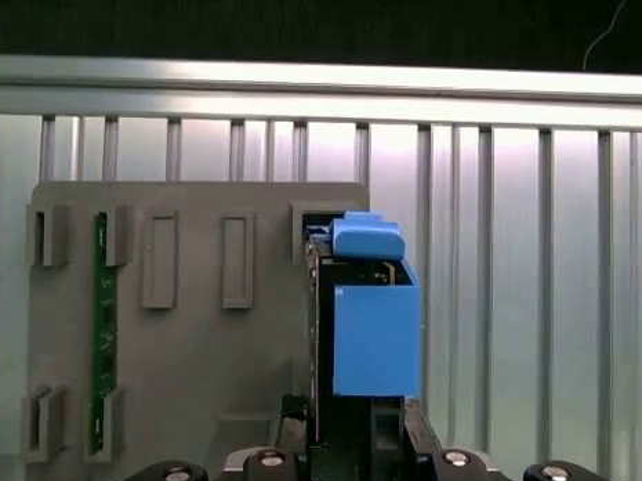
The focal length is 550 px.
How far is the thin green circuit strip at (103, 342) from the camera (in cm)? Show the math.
True span: about 13.2 cm
Edges: (101, 448), (107, 216)
Span in the image = sqrt((107 - 101)^2 + (448 - 216)^2) = 232 px
Depth = focal length * true span / span in the image = 550 * 13.2 / 232 = 31.3 cm
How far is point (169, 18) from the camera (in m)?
1.149
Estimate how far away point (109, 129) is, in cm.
34.5
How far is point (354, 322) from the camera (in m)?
0.122
